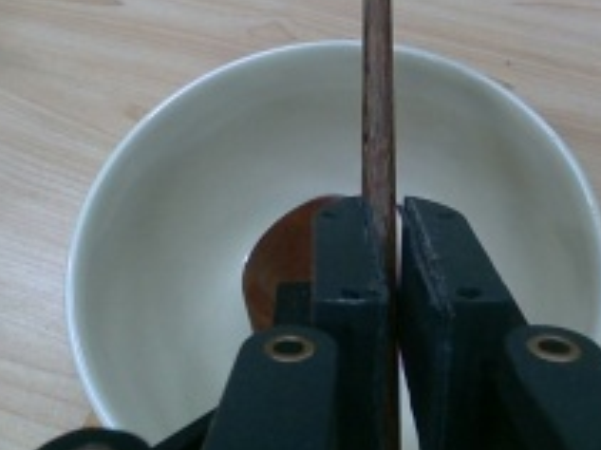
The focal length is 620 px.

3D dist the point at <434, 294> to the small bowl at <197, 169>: 11 centimetres
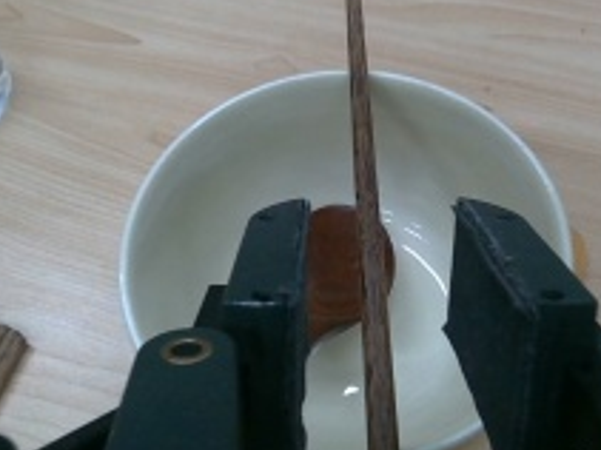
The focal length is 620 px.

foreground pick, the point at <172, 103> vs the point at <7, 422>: the point at <7, 422>
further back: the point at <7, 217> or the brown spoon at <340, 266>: the point at <7, 217>
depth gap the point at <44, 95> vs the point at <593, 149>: 4 centimetres
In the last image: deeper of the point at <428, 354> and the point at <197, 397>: the point at <428, 354>
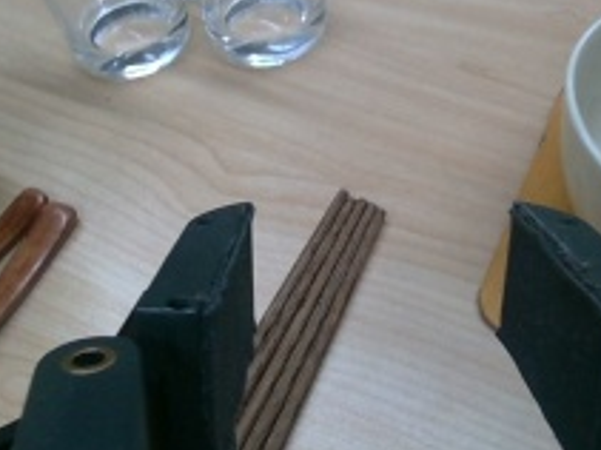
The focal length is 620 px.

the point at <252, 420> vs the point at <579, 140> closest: the point at <579, 140>
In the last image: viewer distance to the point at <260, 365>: 22 centimetres
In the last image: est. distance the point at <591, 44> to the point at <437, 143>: 8 centimetres
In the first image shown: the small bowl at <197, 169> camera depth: 17 centimetres
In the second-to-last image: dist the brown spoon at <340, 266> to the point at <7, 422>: 13 centimetres
